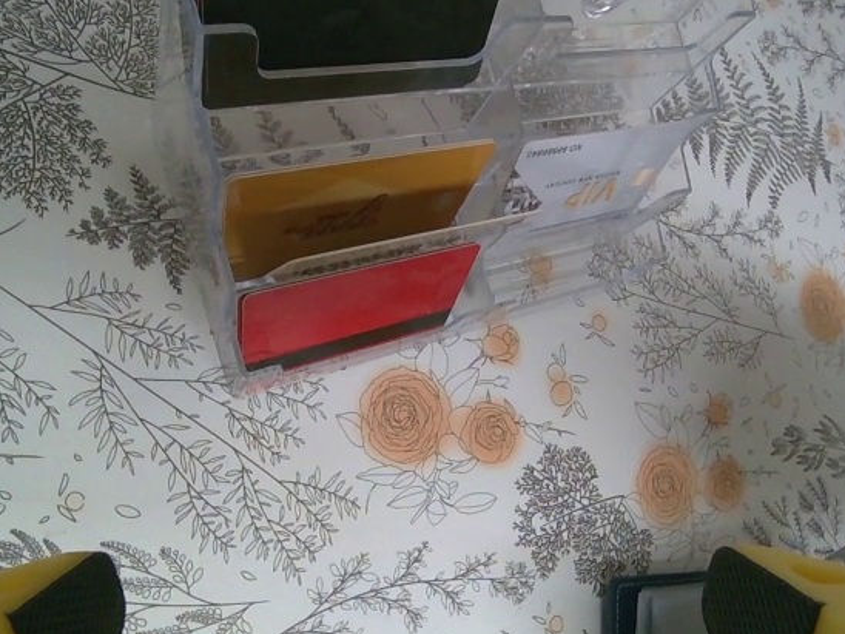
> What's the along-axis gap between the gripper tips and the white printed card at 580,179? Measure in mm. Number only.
165
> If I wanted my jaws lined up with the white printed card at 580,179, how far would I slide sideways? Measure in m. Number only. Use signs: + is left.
-0.066
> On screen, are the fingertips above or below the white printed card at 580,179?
below
